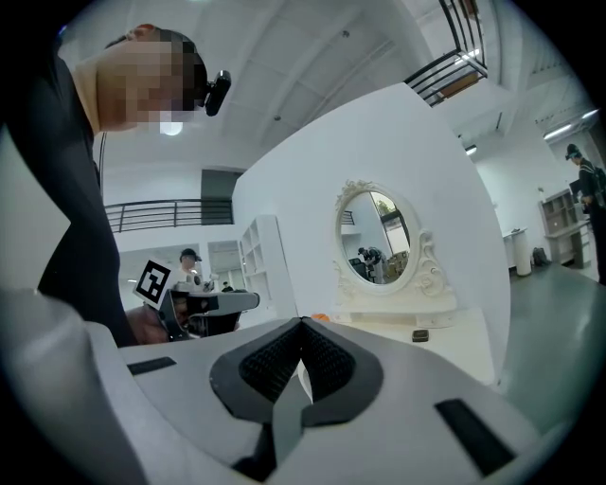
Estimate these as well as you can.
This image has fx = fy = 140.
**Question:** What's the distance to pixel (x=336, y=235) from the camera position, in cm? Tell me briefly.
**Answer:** Relative to the camera, pixel (x=336, y=235) sits at a depth of 97.2 cm.

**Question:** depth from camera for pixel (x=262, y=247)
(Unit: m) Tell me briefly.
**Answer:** The range from the camera to pixel (x=262, y=247) is 1.509 m.

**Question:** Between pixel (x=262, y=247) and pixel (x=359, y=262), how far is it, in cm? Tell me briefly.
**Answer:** Going straight from pixel (x=359, y=262) to pixel (x=262, y=247) covers 101.6 cm.

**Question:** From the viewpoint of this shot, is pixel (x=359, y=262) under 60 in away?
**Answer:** yes

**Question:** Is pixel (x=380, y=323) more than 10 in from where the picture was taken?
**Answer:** yes

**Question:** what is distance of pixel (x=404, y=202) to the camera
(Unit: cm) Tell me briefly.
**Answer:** The camera sees pixel (x=404, y=202) at a depth of 62.1 cm.

